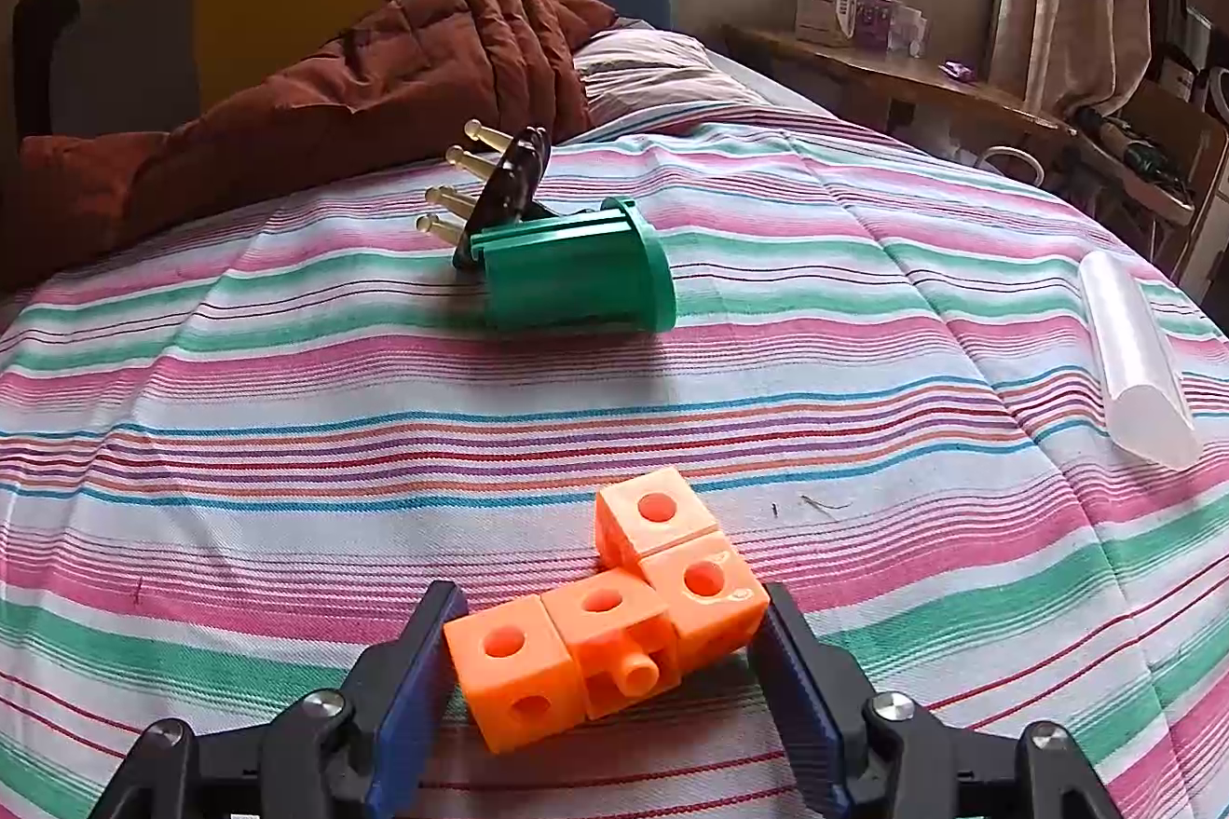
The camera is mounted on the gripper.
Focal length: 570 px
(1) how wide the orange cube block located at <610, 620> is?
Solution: ~19 millimetres
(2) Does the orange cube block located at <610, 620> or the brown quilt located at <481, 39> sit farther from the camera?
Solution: the brown quilt
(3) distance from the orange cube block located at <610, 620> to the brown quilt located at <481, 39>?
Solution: ~400 millimetres
